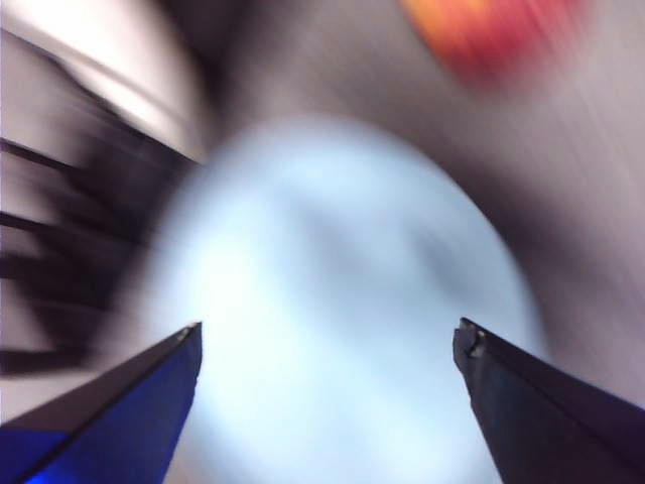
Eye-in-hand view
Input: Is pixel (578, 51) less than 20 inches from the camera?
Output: Yes
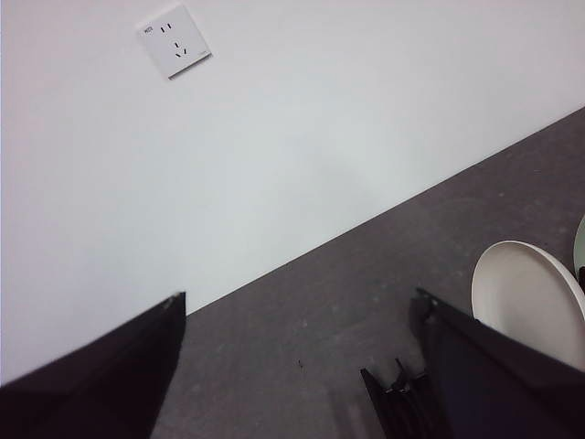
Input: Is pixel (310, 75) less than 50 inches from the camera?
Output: Yes
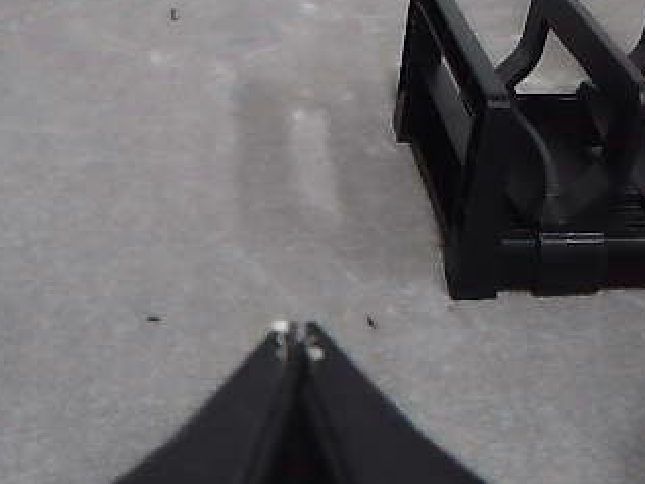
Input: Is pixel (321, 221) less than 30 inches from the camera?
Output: Yes
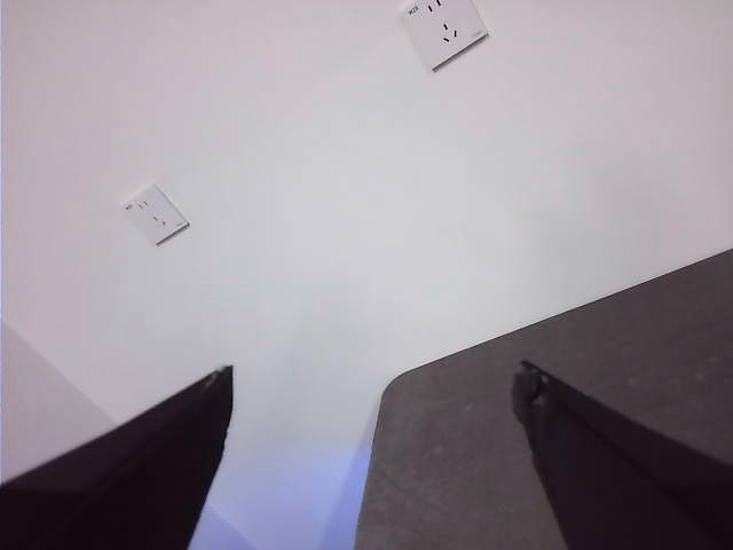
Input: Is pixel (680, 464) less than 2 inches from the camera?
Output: No
